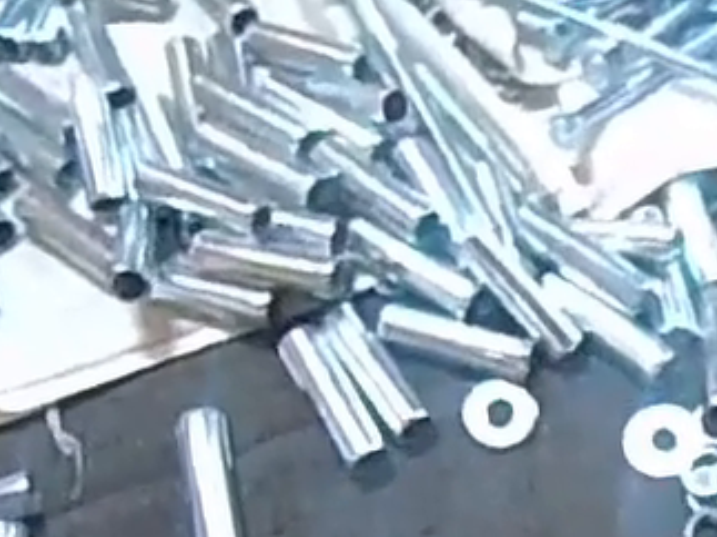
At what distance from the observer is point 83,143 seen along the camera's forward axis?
1.462ft

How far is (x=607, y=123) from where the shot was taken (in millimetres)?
422

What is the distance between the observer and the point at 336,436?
0.376m

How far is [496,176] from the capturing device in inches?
16.41

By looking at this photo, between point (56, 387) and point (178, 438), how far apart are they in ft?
0.135

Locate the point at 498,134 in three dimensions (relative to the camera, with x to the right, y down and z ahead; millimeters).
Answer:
(43, -41, 432)

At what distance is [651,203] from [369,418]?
0.104 m

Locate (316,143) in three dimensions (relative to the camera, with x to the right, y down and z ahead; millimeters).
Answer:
(-12, -37, 419)

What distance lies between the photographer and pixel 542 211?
0.406 m

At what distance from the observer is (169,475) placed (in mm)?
383

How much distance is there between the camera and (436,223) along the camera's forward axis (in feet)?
1.316

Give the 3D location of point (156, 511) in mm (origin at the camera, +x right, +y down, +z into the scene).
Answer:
(-52, 63, 380)

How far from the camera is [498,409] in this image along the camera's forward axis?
38.2 centimetres

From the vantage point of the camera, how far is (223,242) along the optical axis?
406 millimetres
